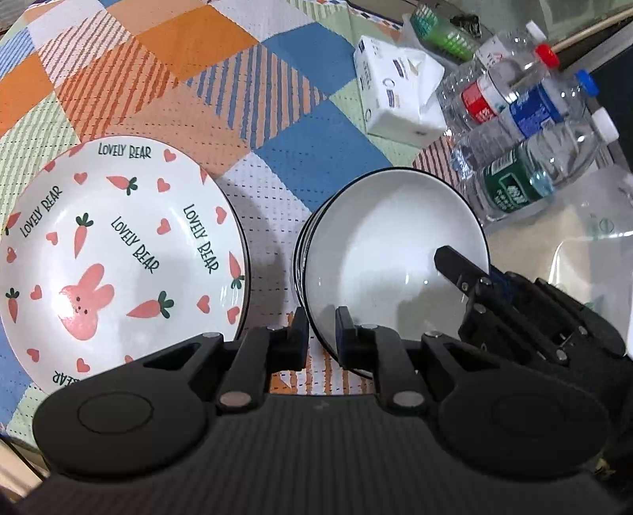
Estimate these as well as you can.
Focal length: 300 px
Depth check: is the checked tablecloth seen at column 316, row 146 in front of pixel column 466, row 321 from the camera's point of view?
=> nope
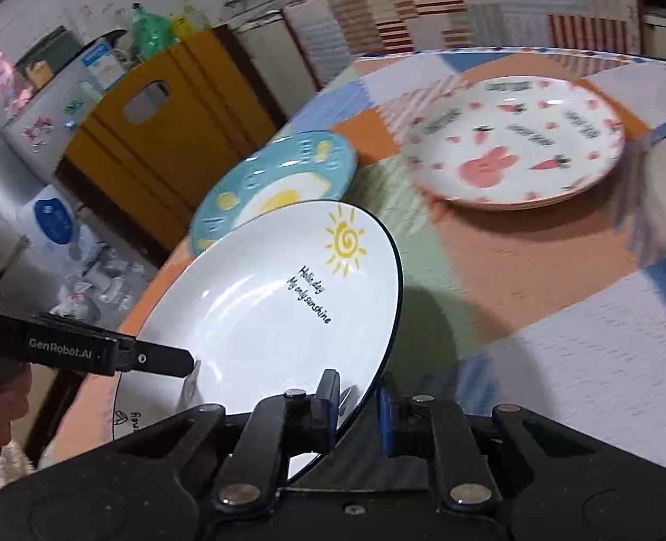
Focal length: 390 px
Depth check: is pixel column 470, row 291 in front of the patchwork-clothed round desk seen at column 596, row 328 from the camera's point of view?
=> nope
